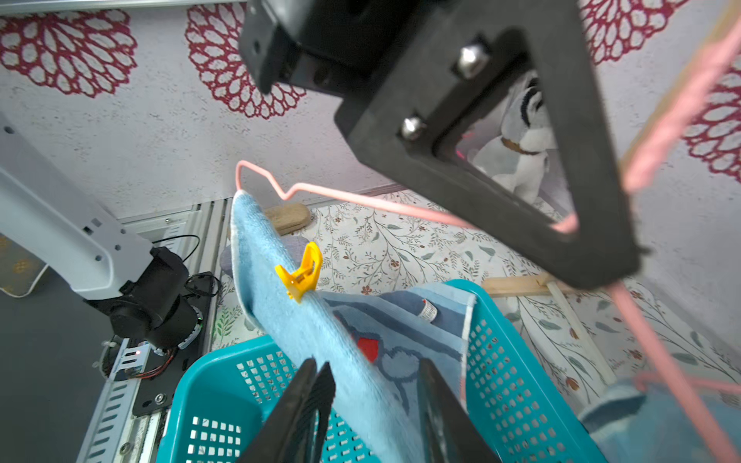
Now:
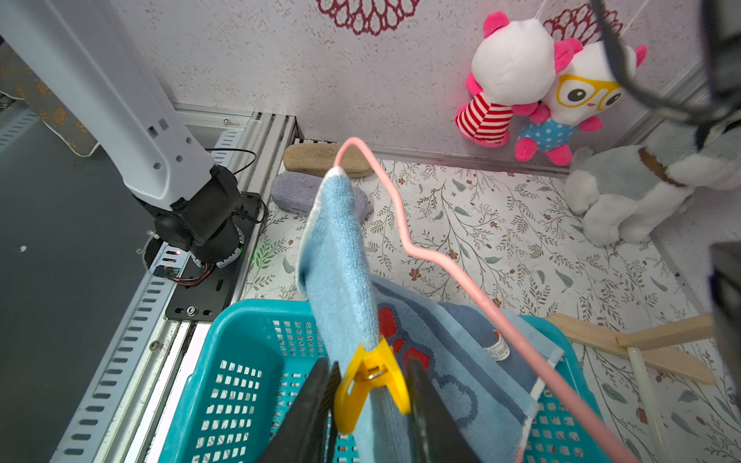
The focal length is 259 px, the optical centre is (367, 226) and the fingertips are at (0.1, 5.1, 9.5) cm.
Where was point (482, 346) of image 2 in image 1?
[416, 315]
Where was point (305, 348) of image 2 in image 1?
[276, 387]
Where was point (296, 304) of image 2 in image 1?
[254, 341]
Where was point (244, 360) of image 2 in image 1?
[218, 415]
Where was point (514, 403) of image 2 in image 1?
[450, 348]
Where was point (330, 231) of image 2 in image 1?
[252, 247]
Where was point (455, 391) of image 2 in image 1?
[404, 356]
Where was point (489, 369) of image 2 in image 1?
[426, 330]
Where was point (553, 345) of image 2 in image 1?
[468, 294]
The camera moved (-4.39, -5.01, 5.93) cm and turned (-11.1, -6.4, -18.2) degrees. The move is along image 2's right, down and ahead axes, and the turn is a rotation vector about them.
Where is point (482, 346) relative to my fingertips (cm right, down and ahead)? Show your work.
Same point in image 1: (416, 315)
Lens distortion: small
With the camera's turn undone = (416, 315) rotated by (11.1, 6.4, 18.2) degrees = (421, 279)
Parallax in y = 279 - 346 = -67 px
Pixels from centre = 279 - 226 = 53 px
Depth = (focal length * move down - pixels from centre * move ahead) / parallax = (259 * (-5.01) - 53 * 5.93) / (-67) = (-1297.59 - 314.29) / (-67) = -1611.88 / (-67) = 24.1 cm
Right of the camera ~ 10.6 cm
Down from the camera ~ 10.4 cm
From the fingertips = (right, down, depth) - fingertips = (10.6, 10.4, 24.1) - (0.1, 5.1, 9.5) = (10.5, 5.3, 14.6) cm
Is that point where the fingertips would close? no
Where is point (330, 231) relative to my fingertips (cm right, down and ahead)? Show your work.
Same point in image 1: (252, 247)
Lens distortion: small
With the camera's turn undone = (252, 247) rotated by (11.1, 6.4, 18.2) degrees = (290, 166)
Parallax in y = 166 - 231 = -65 px
Pixels from centre = 166 - 226 = -60 px
Depth = (focal length * move down - pixels from centre * move ahead) / parallax = (259 * (-5.01) - (-60) * 5.93) / (-65) = (-1297.59 - (-355.8)) / (-65) = -941.79 / (-65) = 14.5 cm
Right of the camera = (x - centre x) * depth / focal length = (330 - 367) * 14.5 / 259 = -2.1 cm
Down from the camera = (y - centre y) * depth / focal length = (231 - 226) * 14.5 / 259 = 0.3 cm
From the fingertips = (right, down, depth) - fingertips = (-2.1, 0.3, 14.5) - (0.1, 5.1, 9.5) = (-2.2, -4.8, 5.0) cm
Is that point where the fingertips would close? no
